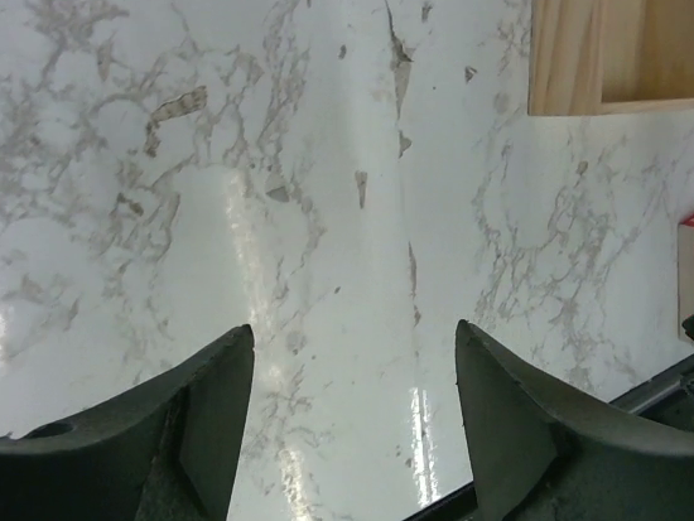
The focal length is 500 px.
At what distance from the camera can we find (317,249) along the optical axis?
10.71 inches

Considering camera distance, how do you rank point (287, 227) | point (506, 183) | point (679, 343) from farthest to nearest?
point (679, 343) → point (506, 183) → point (287, 227)

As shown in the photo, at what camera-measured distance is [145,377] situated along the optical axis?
24.3 centimetres

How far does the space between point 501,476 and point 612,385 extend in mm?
416

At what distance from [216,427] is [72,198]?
14.8cm

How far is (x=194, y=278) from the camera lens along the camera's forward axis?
244mm

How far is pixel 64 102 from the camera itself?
20.3 centimetres

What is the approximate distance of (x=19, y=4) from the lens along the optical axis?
0.624 ft

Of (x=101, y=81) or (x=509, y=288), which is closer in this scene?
(x=101, y=81)

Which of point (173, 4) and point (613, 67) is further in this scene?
point (613, 67)

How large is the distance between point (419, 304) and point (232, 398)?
20.6 cm

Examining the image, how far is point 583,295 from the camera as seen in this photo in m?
0.397

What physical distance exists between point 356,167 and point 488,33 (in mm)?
118

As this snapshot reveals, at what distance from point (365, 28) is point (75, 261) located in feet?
0.591

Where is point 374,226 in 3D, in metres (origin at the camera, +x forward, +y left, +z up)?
(0.286, -0.016, 0.019)

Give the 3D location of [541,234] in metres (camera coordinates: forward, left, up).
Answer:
(0.355, -0.141, 0.019)

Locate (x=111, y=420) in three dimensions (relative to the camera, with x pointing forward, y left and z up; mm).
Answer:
(80, 38, -26)

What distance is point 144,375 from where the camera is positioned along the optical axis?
242 mm

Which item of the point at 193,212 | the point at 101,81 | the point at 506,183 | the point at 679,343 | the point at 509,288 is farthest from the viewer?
the point at 679,343

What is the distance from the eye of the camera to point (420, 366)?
32.8 cm

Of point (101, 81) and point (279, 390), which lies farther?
point (279, 390)

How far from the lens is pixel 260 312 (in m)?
0.264

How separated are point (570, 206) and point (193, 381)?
1.105ft
